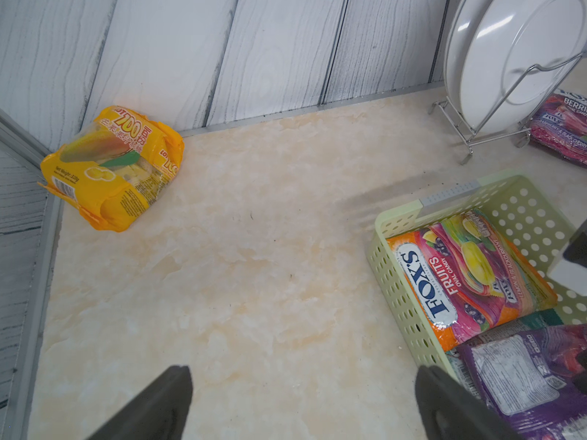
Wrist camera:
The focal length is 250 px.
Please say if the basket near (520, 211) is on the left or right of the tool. right
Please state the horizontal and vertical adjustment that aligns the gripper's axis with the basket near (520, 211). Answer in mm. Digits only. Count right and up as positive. (284, -29)
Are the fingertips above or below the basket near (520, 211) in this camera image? below
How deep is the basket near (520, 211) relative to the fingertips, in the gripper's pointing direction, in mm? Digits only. 226
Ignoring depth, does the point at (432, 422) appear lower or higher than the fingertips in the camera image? lower
